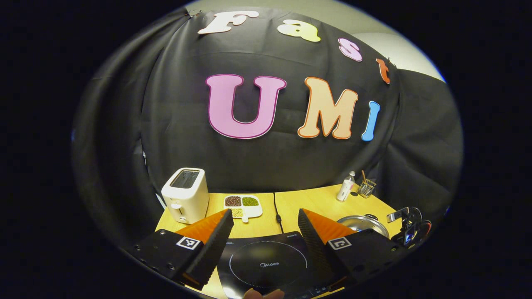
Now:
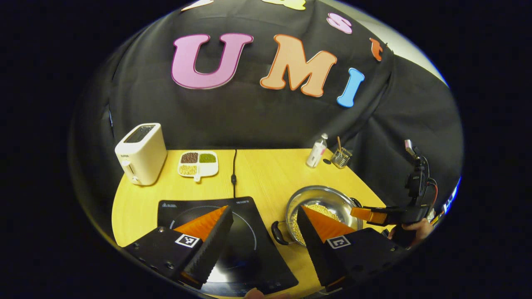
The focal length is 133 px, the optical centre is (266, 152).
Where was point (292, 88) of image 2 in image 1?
[325, 134]
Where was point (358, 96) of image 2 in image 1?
[377, 127]
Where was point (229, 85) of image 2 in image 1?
[267, 134]
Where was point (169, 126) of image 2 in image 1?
[209, 170]
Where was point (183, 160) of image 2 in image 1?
[227, 203]
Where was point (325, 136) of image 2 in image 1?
[352, 173]
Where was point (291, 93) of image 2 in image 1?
[324, 138]
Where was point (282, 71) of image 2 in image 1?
[316, 118]
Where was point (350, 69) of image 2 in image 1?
[370, 103]
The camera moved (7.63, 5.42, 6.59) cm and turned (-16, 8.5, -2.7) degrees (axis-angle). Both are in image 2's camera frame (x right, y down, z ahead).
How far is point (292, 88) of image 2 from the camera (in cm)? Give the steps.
Same point in image 1: (325, 134)
Lens distortion: too large to triangulate
Depth ≈ 48.1 cm
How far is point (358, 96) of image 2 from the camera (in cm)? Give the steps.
Same point in image 1: (377, 127)
Lens distortion: too large to triangulate
Depth ≈ 58.2 cm
